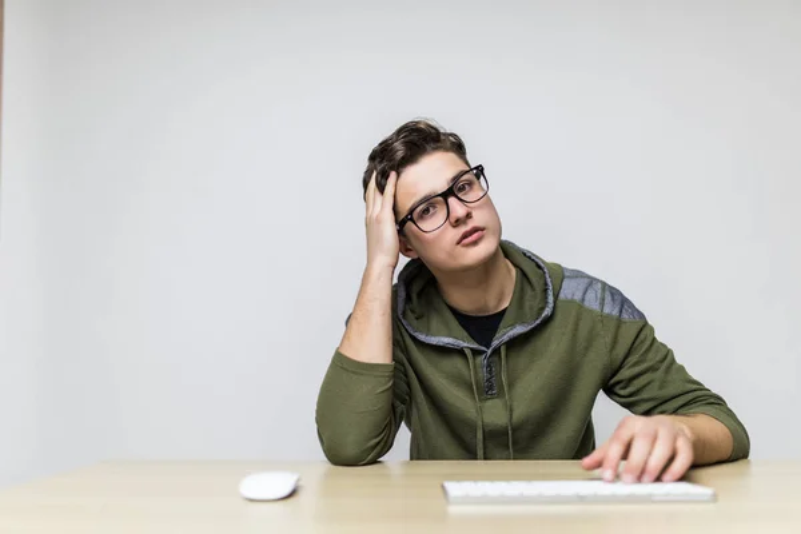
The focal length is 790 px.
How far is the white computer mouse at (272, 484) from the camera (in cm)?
94.1
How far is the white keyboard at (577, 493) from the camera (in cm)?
89.2
